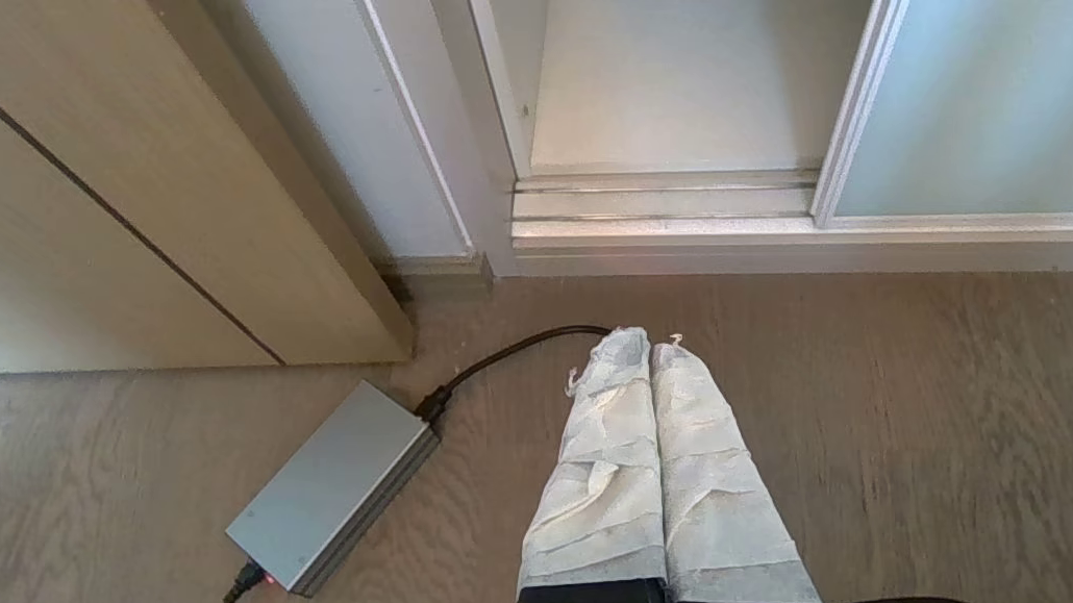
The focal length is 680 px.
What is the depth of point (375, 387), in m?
0.80
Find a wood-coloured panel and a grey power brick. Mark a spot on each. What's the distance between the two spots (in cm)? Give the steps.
Wood-coloured panel: pixel (120, 207), depth ≈ 52.9 cm
Grey power brick: pixel (334, 485), depth ≈ 69.0 cm
Offset in the image plane ≈ 26.6 cm
Depth offset = 69.0 - 52.9 = 16.1 cm
Distance = sqrt(offset in the image plane^2 + depth offset^2) = sqrt(26.6^2 + 16.1^2) = 31.1 cm
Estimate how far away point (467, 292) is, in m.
0.84
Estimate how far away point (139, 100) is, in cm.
42.9
